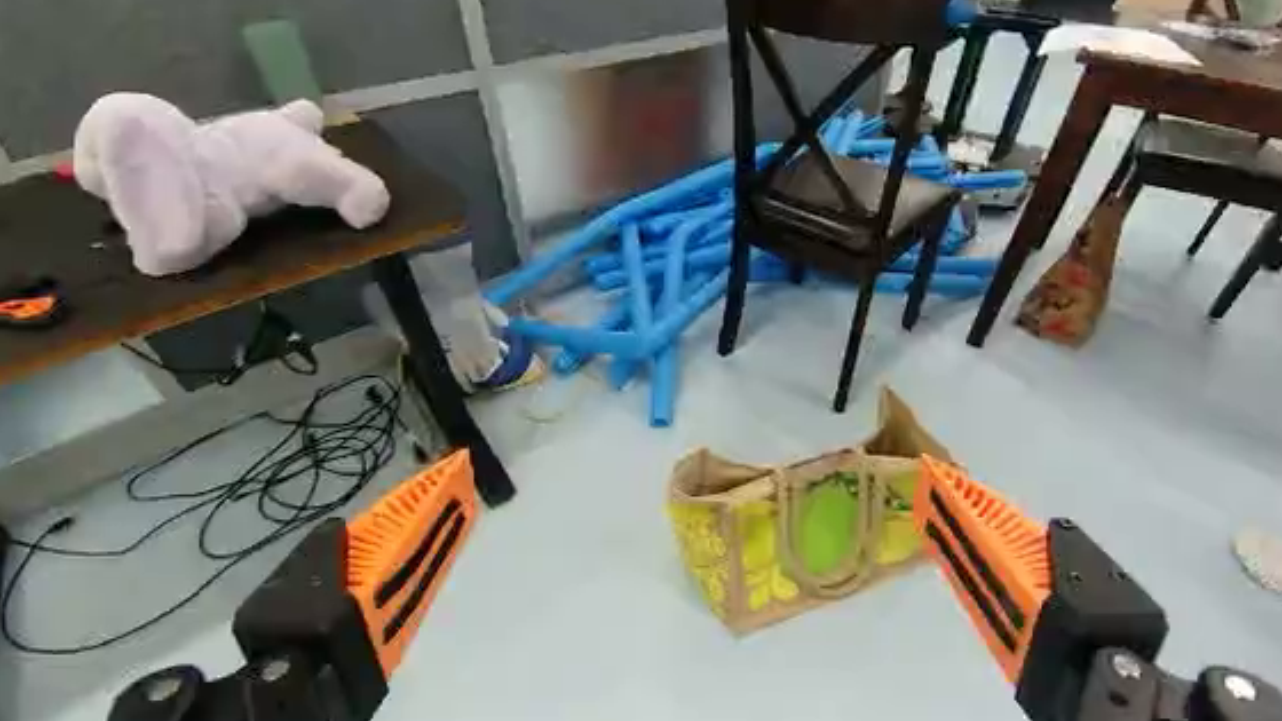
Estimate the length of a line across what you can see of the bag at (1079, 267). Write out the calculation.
True size ≈ 46.5 cm
Edges: (1047, 340), (1111, 196)
Size in pixels = sqrt((1111 - 1047)^2 + (340 - 196)^2) = 158 px
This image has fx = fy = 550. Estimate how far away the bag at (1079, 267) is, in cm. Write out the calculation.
Distance from the camera = focal length * true size / size in pixels = 550 * 46.5 / 158 = 161.9 cm
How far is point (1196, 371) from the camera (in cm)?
150.9
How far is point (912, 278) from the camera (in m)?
1.61
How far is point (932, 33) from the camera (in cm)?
79.9
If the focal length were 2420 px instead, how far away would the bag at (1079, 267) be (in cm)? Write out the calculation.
Distance from the camera = focal length * true size / size in pixels = 2420 * 46.5 / 158 = 712.2 cm
